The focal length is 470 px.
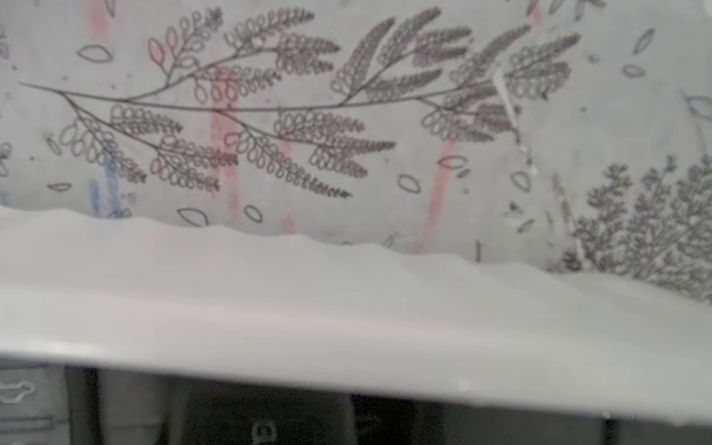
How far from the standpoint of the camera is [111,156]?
93mm

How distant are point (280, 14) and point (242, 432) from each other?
7.4 cm

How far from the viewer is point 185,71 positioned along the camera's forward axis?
0.093 metres

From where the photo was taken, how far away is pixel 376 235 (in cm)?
11.0

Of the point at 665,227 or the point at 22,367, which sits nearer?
the point at 22,367

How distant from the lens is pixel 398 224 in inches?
4.35

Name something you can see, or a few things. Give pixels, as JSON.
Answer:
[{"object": "box", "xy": [250, 298]}]

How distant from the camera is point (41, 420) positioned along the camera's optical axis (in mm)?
83

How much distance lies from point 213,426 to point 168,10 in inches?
2.90

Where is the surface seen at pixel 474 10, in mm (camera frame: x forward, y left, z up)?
(103, -22, 40)

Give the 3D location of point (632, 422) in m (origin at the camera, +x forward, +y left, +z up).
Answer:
(0.092, -0.045, -0.032)

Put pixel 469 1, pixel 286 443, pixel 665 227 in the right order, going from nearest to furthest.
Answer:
pixel 286 443 < pixel 469 1 < pixel 665 227

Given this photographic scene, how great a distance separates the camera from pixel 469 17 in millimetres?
103

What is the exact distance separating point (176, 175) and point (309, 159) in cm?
2.9

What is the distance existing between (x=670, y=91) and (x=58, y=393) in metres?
0.139

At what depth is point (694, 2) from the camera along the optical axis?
0.369 ft

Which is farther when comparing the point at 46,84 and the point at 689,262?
the point at 689,262

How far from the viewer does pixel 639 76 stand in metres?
0.114
